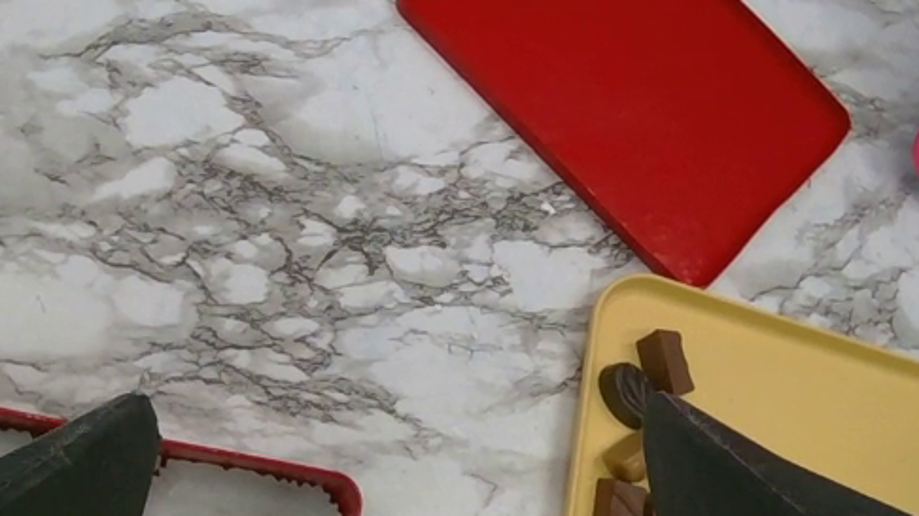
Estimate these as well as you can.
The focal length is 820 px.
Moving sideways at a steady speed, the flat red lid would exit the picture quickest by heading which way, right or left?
right
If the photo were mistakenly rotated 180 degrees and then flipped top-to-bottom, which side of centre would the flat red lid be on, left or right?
left
